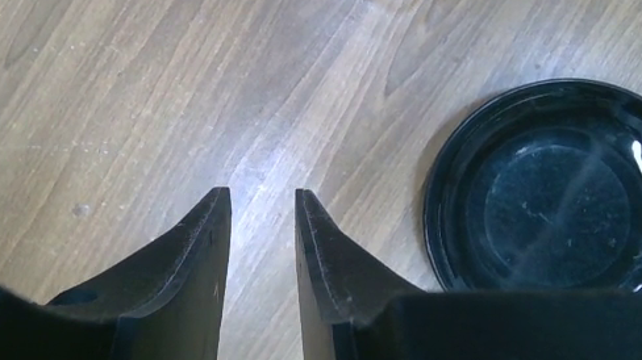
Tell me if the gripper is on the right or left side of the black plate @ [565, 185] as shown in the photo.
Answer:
left
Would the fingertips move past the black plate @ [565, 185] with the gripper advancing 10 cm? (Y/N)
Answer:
Y
